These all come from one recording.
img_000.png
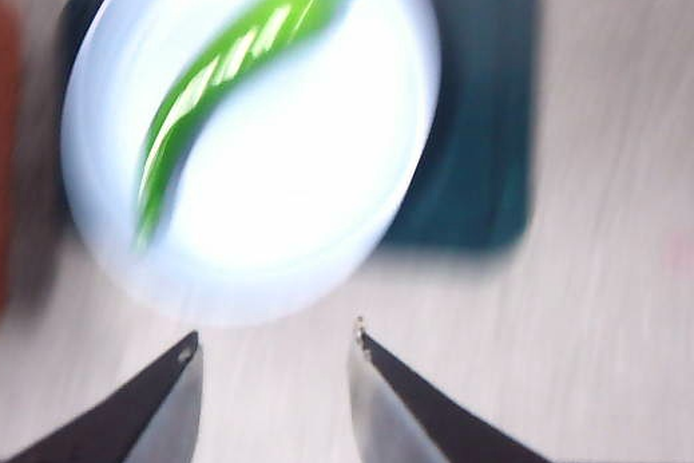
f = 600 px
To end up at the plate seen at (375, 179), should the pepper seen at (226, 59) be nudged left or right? Right.
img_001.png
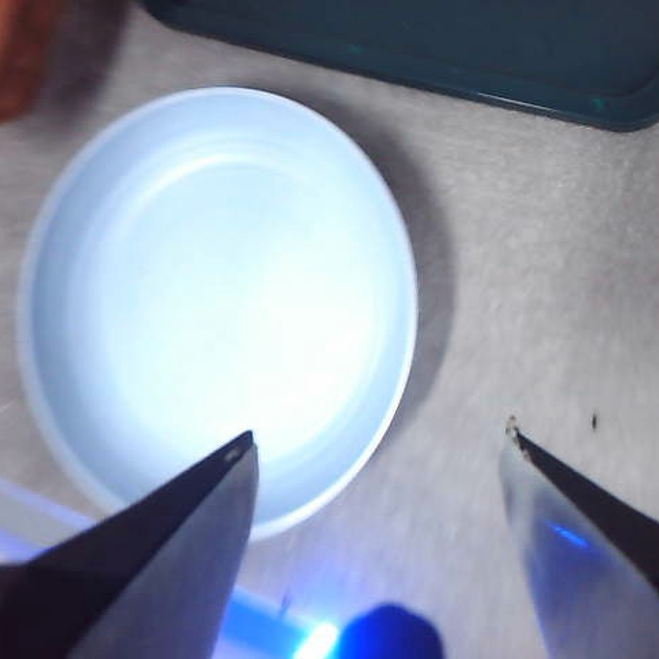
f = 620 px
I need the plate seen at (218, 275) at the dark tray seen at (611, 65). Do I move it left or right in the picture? Right.
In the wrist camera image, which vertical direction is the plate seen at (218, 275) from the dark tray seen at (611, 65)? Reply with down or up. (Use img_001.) Down.
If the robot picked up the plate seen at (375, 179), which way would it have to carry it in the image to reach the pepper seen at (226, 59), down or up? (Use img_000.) Up.
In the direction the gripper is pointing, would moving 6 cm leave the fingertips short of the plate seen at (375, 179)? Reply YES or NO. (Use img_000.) YES.
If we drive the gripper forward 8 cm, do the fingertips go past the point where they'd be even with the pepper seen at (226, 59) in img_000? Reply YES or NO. NO.
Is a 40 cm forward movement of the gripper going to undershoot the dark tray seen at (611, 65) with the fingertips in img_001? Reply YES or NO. NO.
